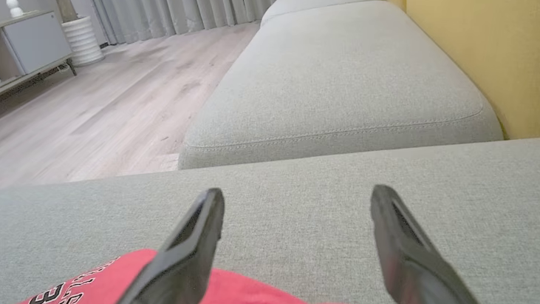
The spot at pixel (430, 217) has a depth from the camera of 30.5 centimeters.
Seen from the camera, the spot at pixel (51, 297) lies at a depth of 26.5 centimeters.
Between the spot at pixel (98, 109) and the spot at pixel (340, 231), the lens is nearest to the spot at pixel (340, 231).
Judging by eye, the spot at pixel (27, 289) is 33.0 centimeters from the camera.
The spot at pixel (385, 125) lies at roughly 57.0 centimeters from the camera.
The spot at pixel (385, 125) and the spot at pixel (27, 289) are 49.5 centimeters apart.
Looking through the camera, the spot at pixel (169, 50) is about 320.0 centimeters away.
The estimated distance from the spot at pixel (340, 231) to the spot at pixel (98, 109) is 209.2 centimeters.
